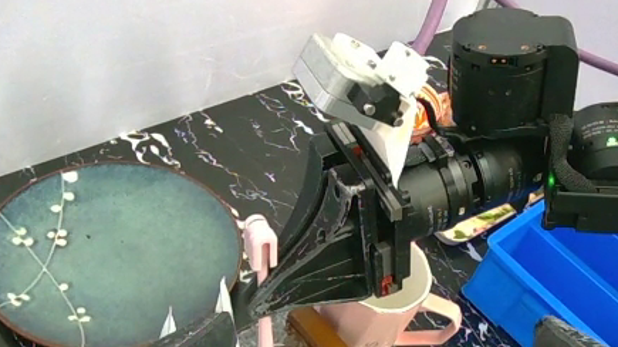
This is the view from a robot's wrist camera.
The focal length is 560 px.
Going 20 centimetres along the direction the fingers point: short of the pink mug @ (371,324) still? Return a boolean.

false

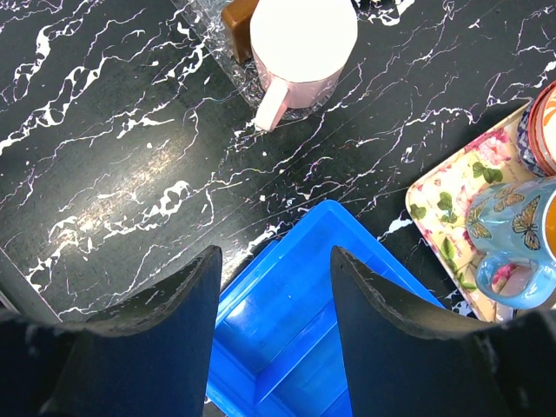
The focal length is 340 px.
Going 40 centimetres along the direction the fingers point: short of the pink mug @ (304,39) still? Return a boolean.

false

